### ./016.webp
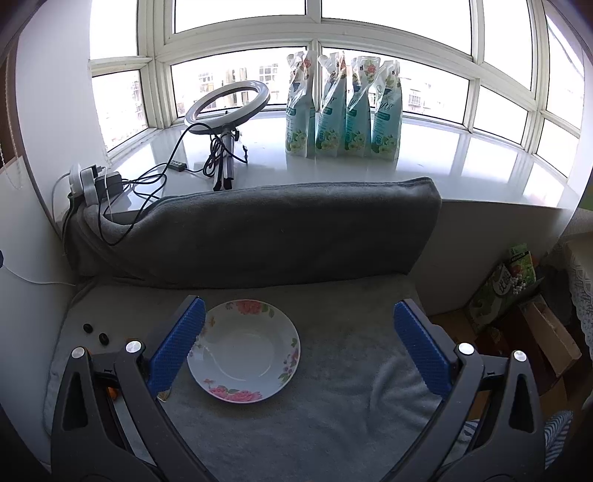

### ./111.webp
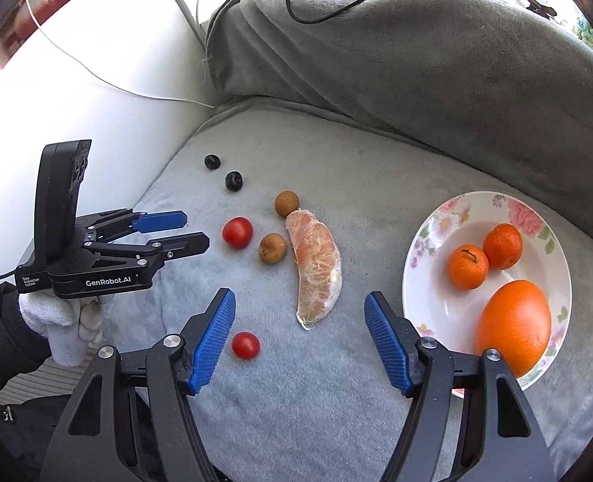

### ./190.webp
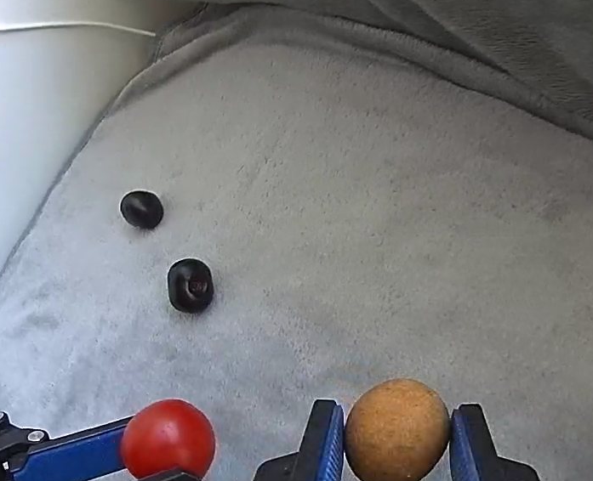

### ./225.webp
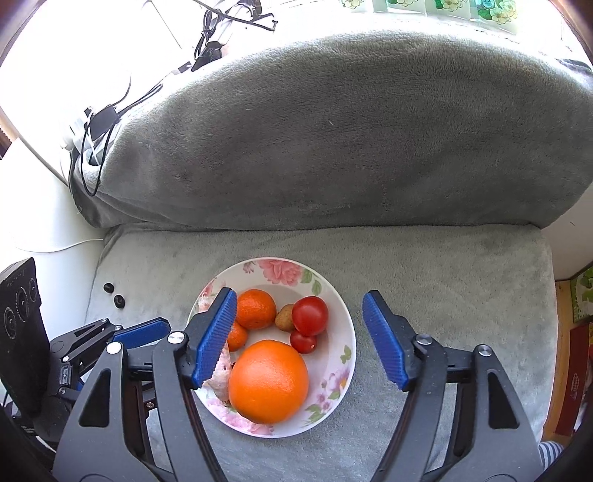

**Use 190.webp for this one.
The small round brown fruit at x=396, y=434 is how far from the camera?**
4.2 in

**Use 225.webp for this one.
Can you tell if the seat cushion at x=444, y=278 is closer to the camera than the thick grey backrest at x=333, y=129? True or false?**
false

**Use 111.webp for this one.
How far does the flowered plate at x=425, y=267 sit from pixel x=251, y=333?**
6.1 in

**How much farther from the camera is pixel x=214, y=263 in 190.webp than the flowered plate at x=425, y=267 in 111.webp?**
3.2 in

